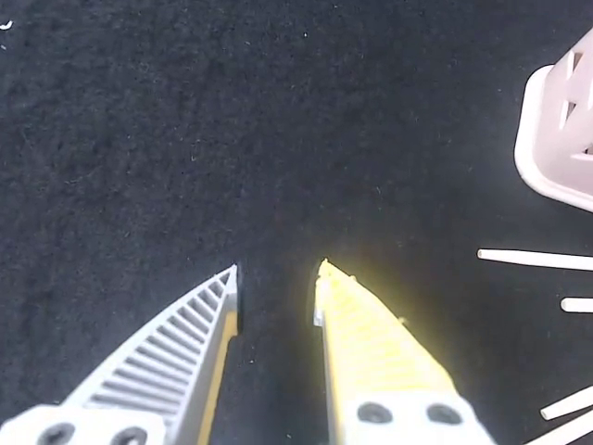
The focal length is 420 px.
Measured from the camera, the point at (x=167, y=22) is 7.9 inches away.
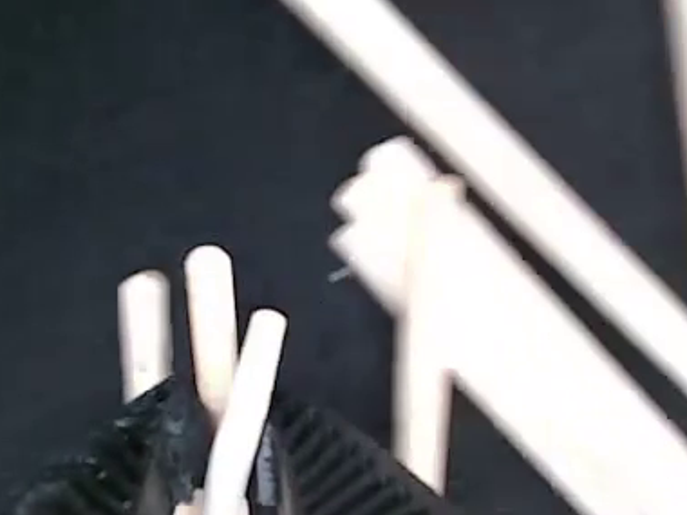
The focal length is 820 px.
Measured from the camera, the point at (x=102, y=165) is 4.6 inches away.
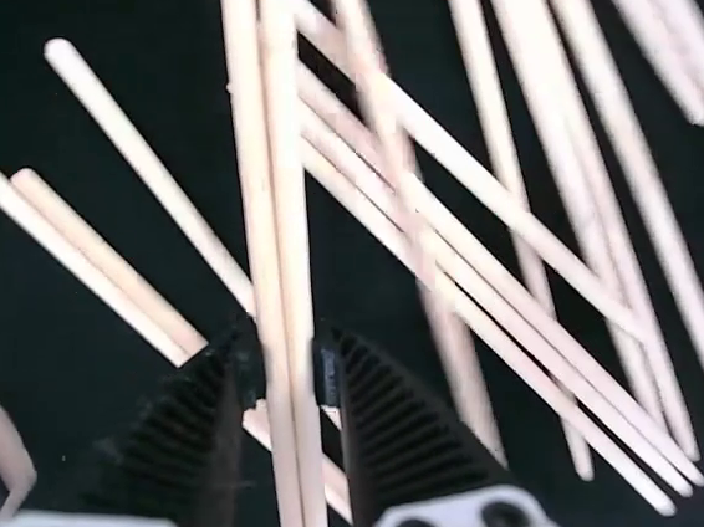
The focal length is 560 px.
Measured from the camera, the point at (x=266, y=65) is 4.5 inches away.
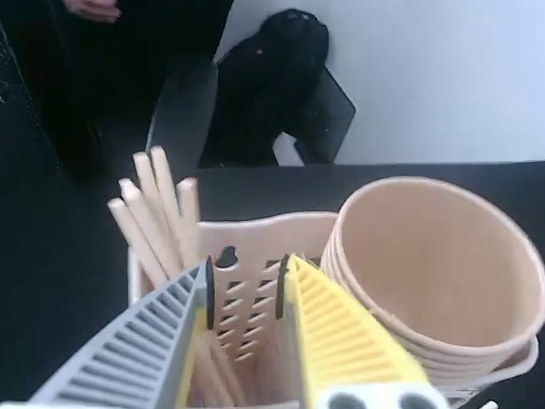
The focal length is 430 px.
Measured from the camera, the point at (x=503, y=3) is 24.7 inches away.
